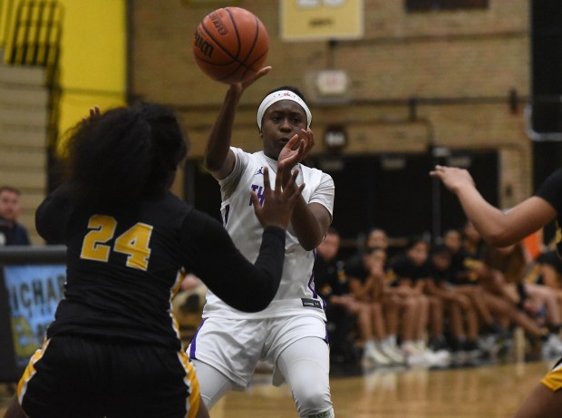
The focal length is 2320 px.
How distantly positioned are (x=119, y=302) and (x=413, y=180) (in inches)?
1224

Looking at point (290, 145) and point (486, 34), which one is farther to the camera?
point (486, 34)

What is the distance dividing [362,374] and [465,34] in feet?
42.4

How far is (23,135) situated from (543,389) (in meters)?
24.5

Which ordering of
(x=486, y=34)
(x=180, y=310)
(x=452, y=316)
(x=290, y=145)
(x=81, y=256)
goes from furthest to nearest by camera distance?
(x=486, y=34)
(x=452, y=316)
(x=180, y=310)
(x=290, y=145)
(x=81, y=256)

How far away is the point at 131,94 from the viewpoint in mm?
39653

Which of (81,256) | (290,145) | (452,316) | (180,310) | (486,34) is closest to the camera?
(81,256)

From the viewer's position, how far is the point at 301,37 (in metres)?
32.2

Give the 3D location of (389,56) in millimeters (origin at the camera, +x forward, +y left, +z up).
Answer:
(38051, -1777, 2498)

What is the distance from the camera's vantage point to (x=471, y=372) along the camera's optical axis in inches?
1036

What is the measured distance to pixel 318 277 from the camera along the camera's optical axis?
26040mm

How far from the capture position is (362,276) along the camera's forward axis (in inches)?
1127

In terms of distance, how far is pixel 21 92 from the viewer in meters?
32.2

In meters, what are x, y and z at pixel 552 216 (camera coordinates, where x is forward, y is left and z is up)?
(8.07, -0.94, -0.03)

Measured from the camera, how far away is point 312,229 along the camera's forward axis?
9.72m

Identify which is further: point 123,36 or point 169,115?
point 123,36

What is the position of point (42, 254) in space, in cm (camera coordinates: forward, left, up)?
(1877, 193, -37)

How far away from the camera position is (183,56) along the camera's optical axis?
3945 centimetres

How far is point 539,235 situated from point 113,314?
29242 mm

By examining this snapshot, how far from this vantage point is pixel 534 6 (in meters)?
37.0

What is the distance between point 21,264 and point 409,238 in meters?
19.2

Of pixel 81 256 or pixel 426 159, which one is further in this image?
pixel 426 159

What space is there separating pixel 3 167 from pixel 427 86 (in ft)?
28.9
